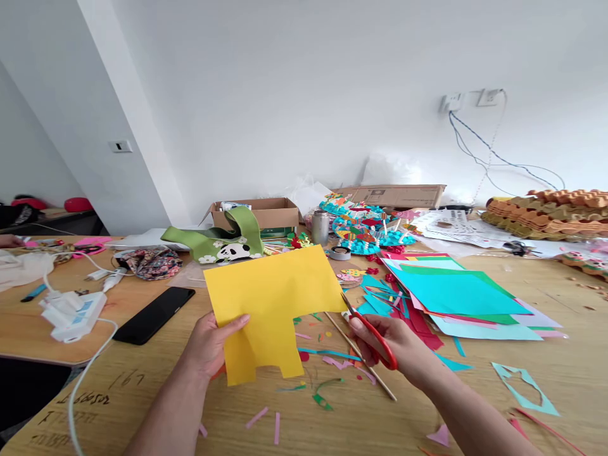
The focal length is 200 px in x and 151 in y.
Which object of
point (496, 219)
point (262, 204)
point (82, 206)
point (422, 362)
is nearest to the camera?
point (422, 362)

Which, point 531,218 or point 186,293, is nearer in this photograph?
point 186,293

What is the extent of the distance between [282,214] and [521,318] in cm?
67.8

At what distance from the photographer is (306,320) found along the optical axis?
428 millimetres

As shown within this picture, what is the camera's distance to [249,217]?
0.506 meters

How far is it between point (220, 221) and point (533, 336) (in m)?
0.833

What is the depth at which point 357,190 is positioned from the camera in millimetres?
1109

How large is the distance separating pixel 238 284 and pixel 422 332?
0.377 m

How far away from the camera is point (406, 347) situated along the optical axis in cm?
24.7

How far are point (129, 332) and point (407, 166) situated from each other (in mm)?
1238

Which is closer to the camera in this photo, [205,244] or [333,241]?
[205,244]

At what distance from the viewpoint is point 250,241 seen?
60.0 centimetres

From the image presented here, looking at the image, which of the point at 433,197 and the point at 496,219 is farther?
the point at 496,219

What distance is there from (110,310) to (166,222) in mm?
1003

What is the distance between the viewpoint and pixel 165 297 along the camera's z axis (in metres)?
0.468

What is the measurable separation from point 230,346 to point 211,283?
0.413 feet

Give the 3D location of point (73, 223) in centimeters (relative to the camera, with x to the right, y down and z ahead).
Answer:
(-175.3, -5.0, 132.7)

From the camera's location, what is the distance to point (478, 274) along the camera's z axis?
594mm

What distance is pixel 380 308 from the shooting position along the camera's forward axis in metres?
0.468

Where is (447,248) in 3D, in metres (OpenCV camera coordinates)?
(0.503, 0.094, 0.764)

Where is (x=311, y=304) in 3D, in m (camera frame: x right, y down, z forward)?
(0.010, 0.157, 0.311)

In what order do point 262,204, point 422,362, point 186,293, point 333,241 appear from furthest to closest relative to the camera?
point 262,204
point 333,241
point 186,293
point 422,362

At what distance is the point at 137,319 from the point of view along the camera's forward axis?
0.404m
